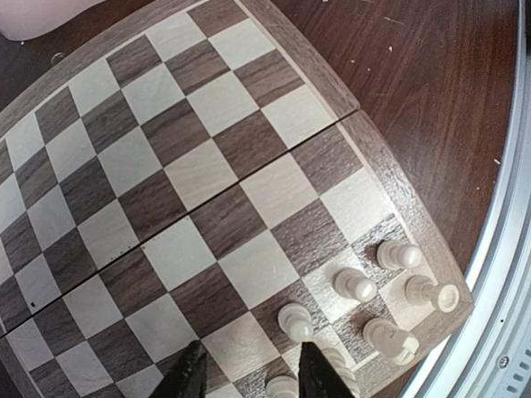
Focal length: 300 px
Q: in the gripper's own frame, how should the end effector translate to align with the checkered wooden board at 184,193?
Left: 3.6cm, up: 2.6cm.
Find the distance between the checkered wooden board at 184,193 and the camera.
15.4cm.
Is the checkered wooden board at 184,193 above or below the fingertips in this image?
Above.
